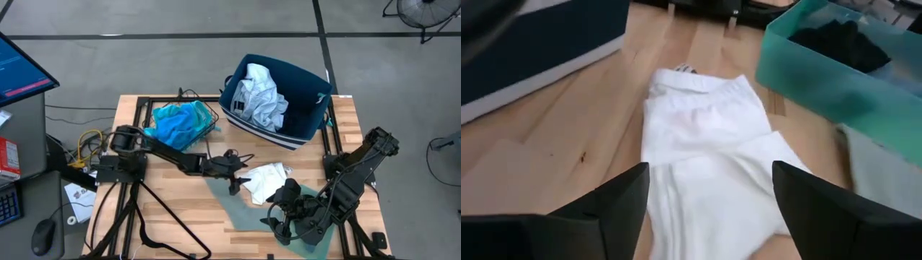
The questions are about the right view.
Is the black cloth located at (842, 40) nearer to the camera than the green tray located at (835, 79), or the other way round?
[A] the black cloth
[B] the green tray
B
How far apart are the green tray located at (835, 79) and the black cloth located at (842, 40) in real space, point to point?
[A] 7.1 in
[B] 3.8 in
B
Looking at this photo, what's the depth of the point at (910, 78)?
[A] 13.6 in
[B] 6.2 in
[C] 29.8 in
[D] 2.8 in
A
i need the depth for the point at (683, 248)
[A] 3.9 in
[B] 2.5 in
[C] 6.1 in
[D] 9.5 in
C
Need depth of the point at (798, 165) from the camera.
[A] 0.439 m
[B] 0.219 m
B
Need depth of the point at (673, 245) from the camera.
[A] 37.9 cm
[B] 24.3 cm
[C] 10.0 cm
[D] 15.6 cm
D
